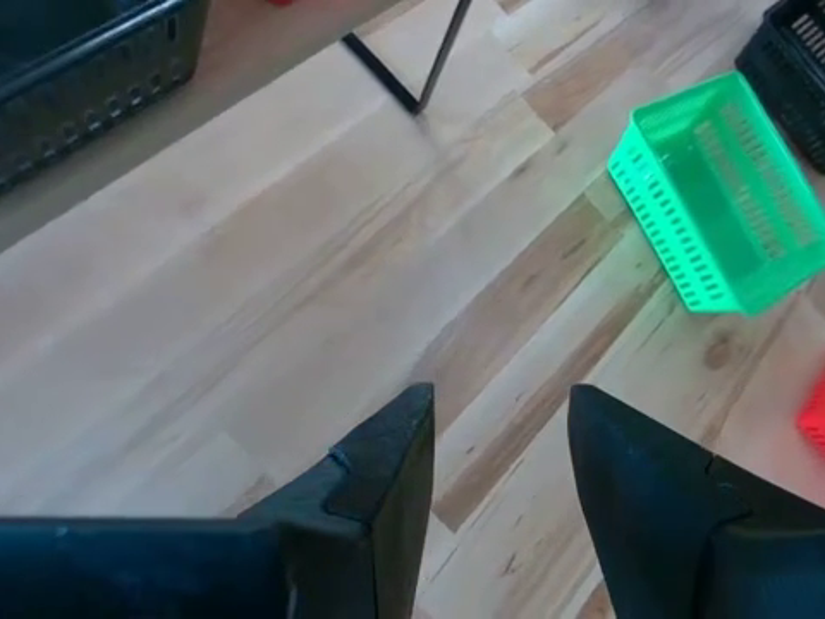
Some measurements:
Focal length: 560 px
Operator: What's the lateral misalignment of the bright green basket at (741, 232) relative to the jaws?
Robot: 21.3cm to the right
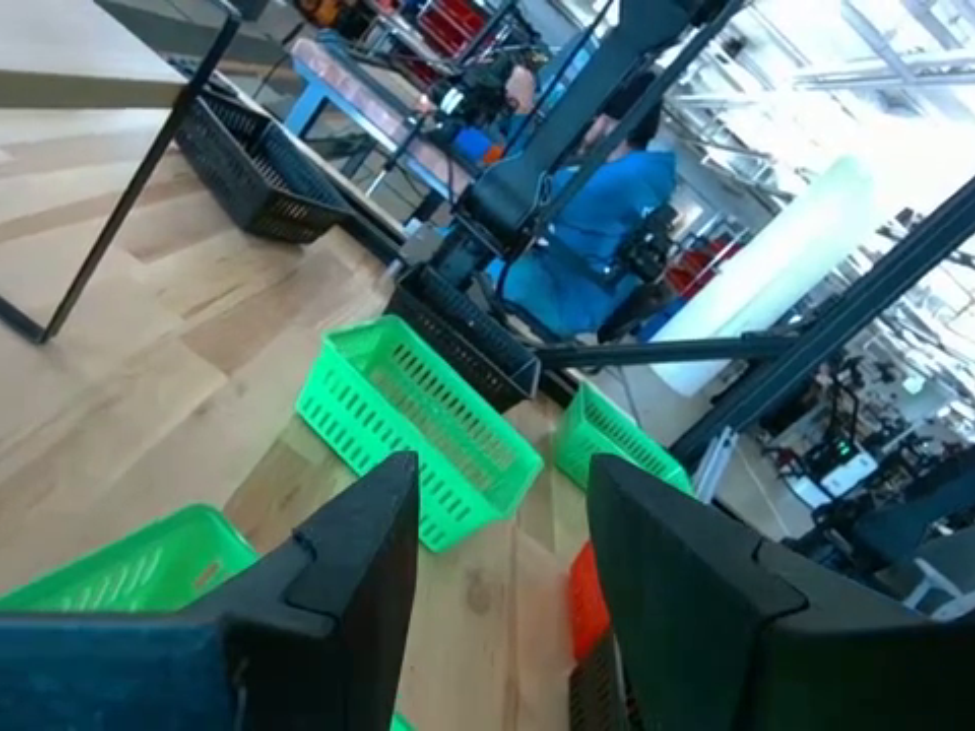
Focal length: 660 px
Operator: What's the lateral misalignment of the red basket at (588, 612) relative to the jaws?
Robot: 7.7cm to the right
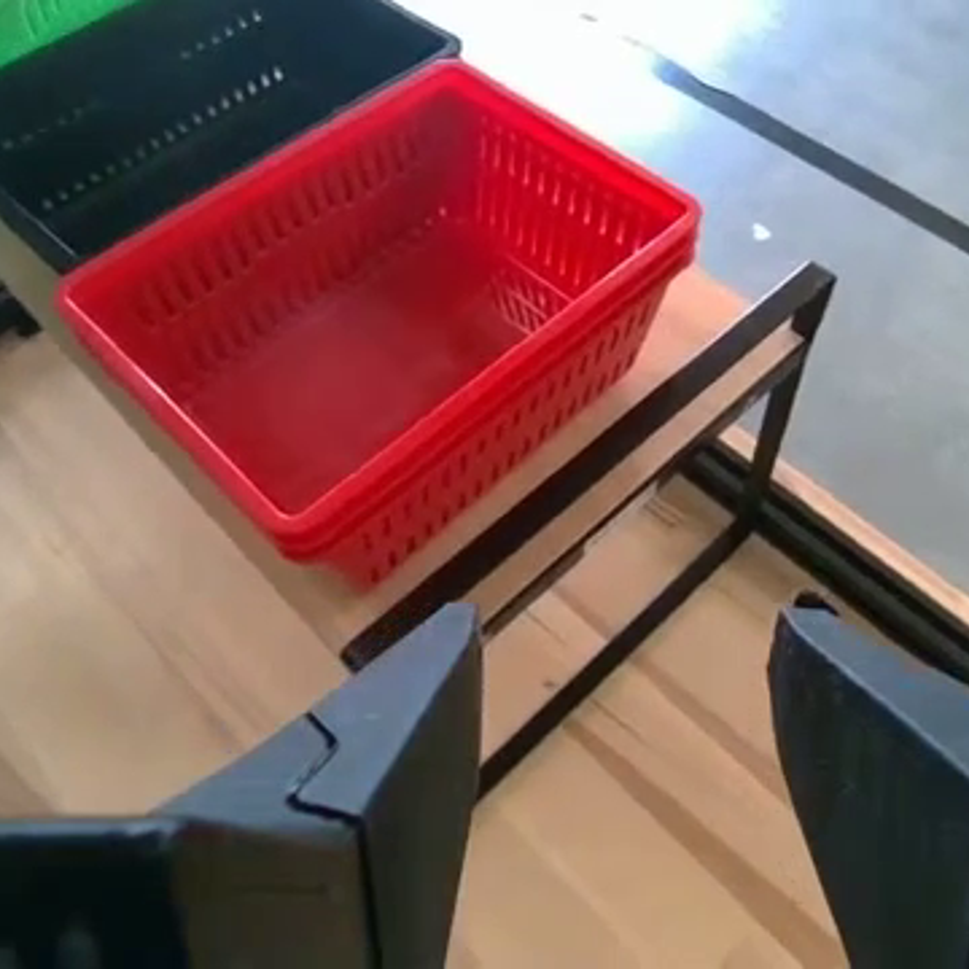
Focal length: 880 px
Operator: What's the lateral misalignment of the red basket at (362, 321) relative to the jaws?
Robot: 7.8cm to the left
